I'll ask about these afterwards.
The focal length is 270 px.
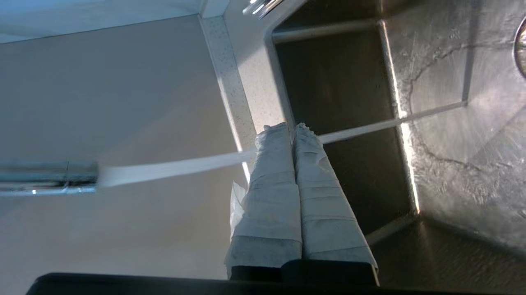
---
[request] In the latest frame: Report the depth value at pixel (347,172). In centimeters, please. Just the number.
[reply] 51.8
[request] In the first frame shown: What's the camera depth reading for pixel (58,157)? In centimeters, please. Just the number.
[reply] 49.1
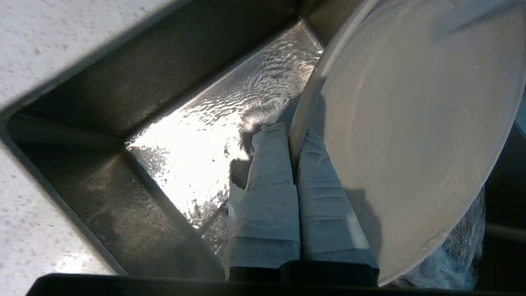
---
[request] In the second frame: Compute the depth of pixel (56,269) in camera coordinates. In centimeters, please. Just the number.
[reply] 20.1
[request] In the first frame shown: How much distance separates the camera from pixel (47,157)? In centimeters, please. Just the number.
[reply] 48.6
